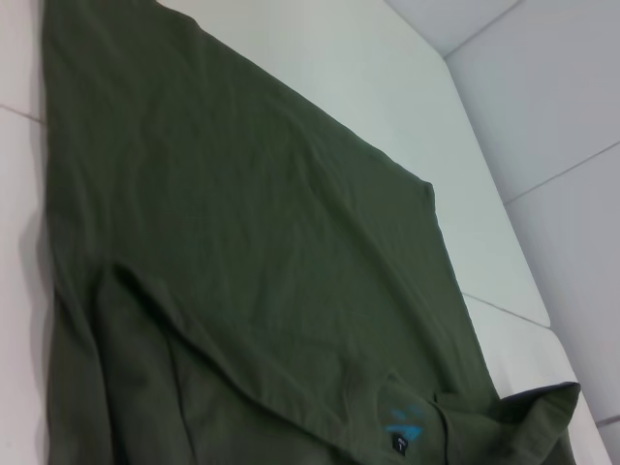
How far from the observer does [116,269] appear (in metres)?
0.32

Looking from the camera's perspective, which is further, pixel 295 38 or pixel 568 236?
pixel 568 236

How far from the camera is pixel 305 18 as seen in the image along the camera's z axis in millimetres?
718

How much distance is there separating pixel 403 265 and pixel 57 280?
14.40 inches

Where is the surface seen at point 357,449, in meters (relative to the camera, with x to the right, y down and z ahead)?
(0.037, 0.147, 0.408)

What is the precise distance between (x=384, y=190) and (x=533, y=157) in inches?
19.23

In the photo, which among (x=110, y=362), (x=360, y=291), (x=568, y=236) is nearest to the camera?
(x=110, y=362)

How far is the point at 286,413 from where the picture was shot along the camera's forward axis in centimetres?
37.2

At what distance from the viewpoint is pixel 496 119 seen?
1.06 m

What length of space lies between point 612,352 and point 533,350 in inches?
6.51

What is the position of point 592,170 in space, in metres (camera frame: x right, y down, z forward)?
(0.455, -0.106, 0.941)

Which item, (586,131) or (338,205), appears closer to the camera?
(338,205)

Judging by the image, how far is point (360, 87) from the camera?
751 millimetres

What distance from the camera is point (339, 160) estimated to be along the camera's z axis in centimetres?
58.5

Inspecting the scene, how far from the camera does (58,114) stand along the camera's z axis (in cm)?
35.0

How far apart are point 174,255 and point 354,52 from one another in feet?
1.70

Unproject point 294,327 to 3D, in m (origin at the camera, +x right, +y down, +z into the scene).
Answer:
(-0.007, 0.065, 0.421)

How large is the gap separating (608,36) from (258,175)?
2.519 ft

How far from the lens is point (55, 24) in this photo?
1.260 ft

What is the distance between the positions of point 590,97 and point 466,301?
489 mm

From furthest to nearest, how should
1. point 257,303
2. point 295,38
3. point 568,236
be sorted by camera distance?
point 568,236 > point 295,38 > point 257,303

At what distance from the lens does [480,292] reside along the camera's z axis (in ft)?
2.42

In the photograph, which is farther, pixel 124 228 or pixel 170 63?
pixel 170 63
